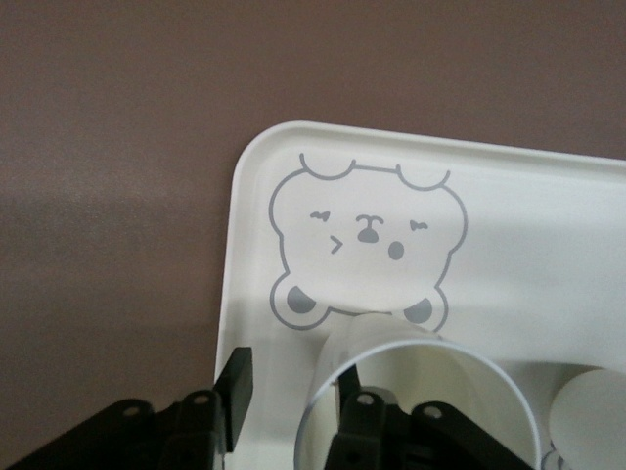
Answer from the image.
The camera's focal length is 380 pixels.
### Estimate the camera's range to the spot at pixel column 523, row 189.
199mm

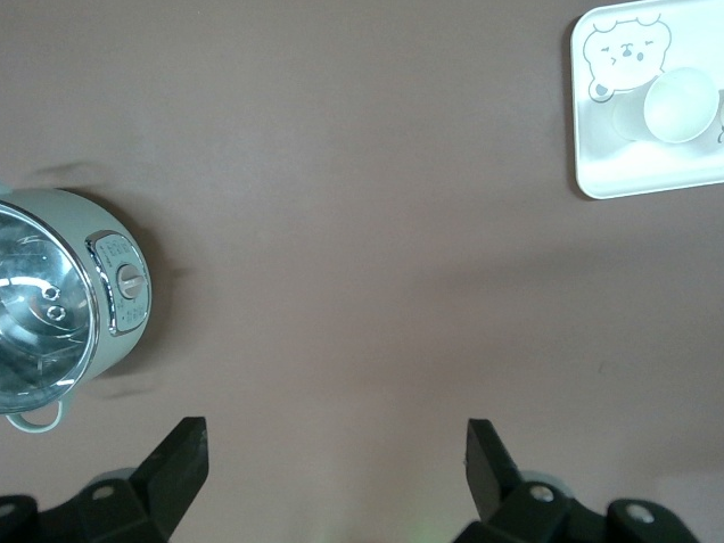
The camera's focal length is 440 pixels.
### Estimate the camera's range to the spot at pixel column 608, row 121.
540mm

